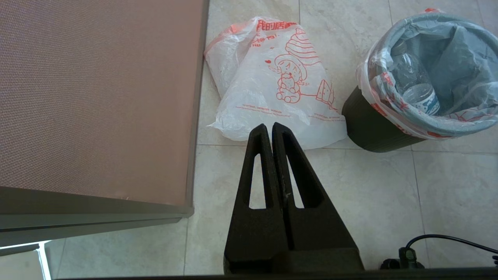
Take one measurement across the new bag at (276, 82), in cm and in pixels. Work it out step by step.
Physical span ≈ 31.2 cm
Opposite edges: (216, 85), (330, 80)
Span in the image = sqrt((330 - 216)^2 + (85 - 80)^2) = 114 px
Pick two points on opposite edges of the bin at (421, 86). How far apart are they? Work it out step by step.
Physical span ≈ 24.2 cm
Opposite edges: (408, 18), (432, 139)
Span in the image = sqrt((432 - 408)^2 + (139 - 18)^2) = 123 px
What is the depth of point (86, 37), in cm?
23.1
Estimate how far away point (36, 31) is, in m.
0.18
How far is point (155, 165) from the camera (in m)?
0.40
